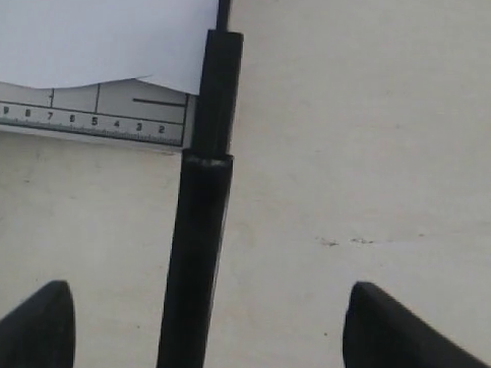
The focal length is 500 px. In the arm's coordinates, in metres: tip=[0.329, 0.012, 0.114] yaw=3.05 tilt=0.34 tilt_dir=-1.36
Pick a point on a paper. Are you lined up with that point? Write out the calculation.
Paper: at (35, 23)
Spot straight below the gripper: (234, 240)
Gap right in the image: about -0.088 m
Gap up in the image: about 0.099 m
Image right, in the arm's axes = (cos(yaw), sin(yaw)) = (cos(3.05), sin(3.05)) = (-0.996, 0.091)
Image up, in the arm's axes = (-sin(yaw), cos(yaw)) = (-0.091, -0.996)
Move = gap right * image right + gap up * image up = -0.088 * (-0.996, 0.091) + 0.099 * (-0.091, -0.996) = (0.079, -0.107) m
Target = tip + move = (0.329, 0.012) + (0.079, -0.107) = (0.408, -0.095) m
Distance to move = sqrt(0.079^2 + (-0.107)^2) = 0.133 m
Lined up (within 0.02 m)? 0.133 >= 0.02, so no
